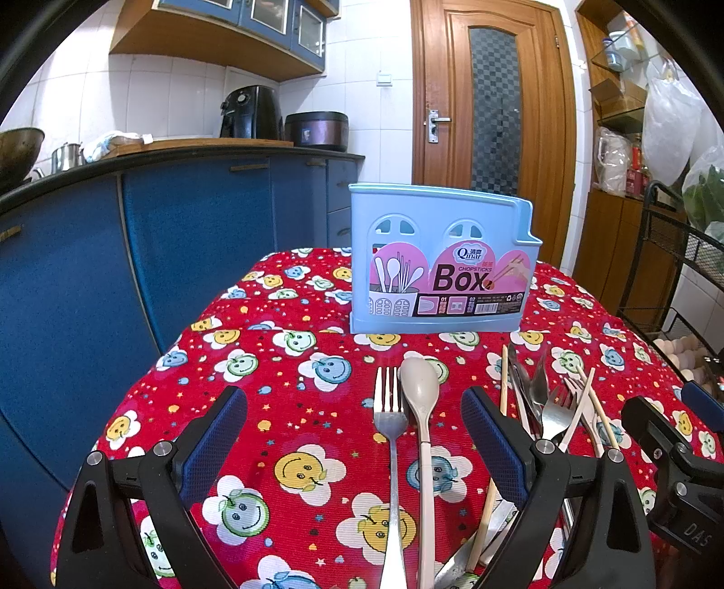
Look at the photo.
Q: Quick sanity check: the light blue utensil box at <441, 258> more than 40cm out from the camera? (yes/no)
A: no
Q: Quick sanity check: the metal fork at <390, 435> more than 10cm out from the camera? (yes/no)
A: yes
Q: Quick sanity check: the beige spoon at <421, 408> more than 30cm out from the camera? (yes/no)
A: no
